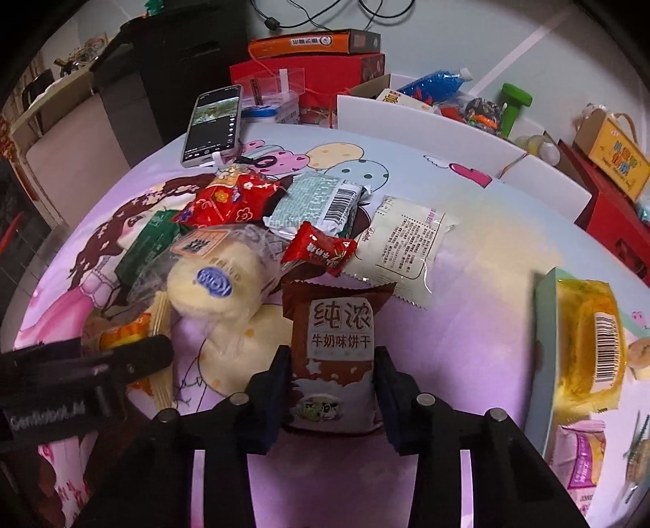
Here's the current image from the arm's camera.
(1) What's the distance from my viewpoint to the white board seen at (427,122)? Answer in cm. A rough figure will do. Number only.
Solution: 26
(2) What's the distance from my viewpoint to the red candy seen at (321,248)? Answer in cm. A rough figure will do. Number only.
Solution: 14
(3) What's the distance from my viewpoint to the point at (250,235)? Answer in cm. A rough figure will do. Number only.
Solution: 13
(4) What's the distance from my viewpoint to the point at (193,252)? Answer in cm. A rough figure will do. Number only.
Solution: 12
(5) What's the distance from my viewpoint to the cream pack seen at (401,244)? Answer in cm. A rough figure will do. Number only.
Solution: 16
(6) What's the distance from my viewpoint to the brown milk biscuit pack seen at (332,349)? Answer in cm. A rough figure will do. Number only.
Solution: 11
(7) How far away does the pale green box seen at (543,324) sit from the point where this was shot? Answer in cm. A rough figure will do. Number only.
Solution: 13
(8) From the camera's viewpoint, is the point at (451,182) closer in than the point at (298,221)? (yes/no)
Solution: no
